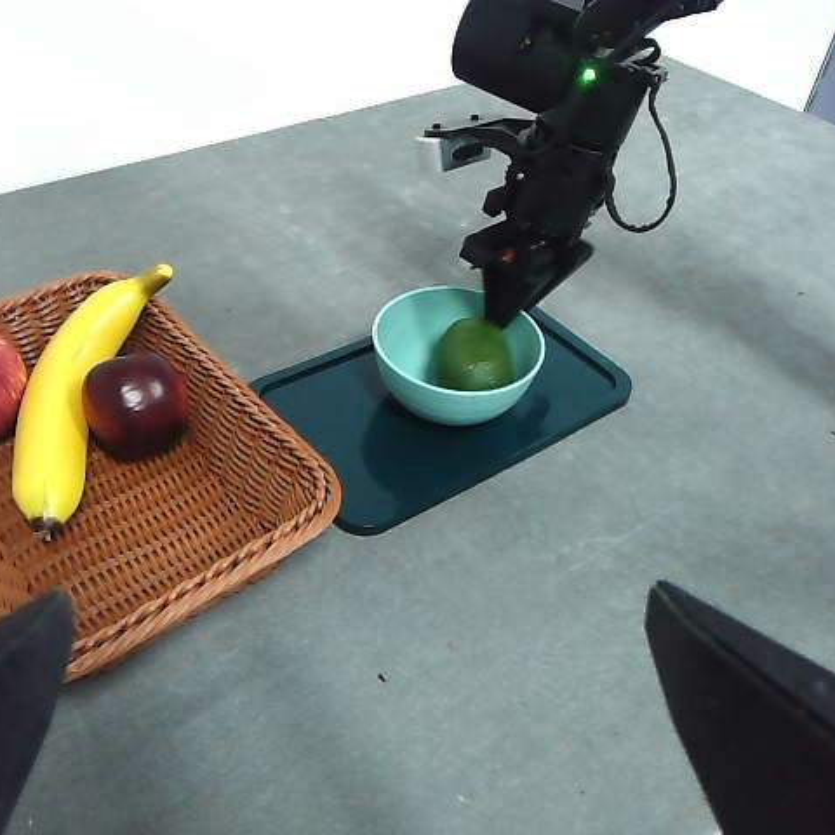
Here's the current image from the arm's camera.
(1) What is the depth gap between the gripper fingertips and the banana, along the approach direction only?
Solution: 331 millimetres
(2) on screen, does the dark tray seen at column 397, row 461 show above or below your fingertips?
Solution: above
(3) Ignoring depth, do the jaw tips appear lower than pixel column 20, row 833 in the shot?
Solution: nope
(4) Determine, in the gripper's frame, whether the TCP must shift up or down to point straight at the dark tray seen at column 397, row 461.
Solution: down
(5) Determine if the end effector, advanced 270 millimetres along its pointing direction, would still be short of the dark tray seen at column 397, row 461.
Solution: yep
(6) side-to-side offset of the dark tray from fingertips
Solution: 22 millimetres right
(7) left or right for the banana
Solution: left
